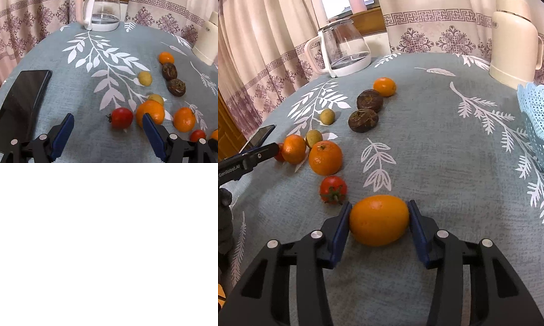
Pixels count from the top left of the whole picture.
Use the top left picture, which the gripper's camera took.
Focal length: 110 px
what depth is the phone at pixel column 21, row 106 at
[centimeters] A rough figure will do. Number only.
13
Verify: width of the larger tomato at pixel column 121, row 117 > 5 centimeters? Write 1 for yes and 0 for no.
0
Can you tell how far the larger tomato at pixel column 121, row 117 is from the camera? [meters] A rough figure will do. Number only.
0.13
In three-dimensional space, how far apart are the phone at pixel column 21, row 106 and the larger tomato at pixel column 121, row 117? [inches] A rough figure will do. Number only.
6
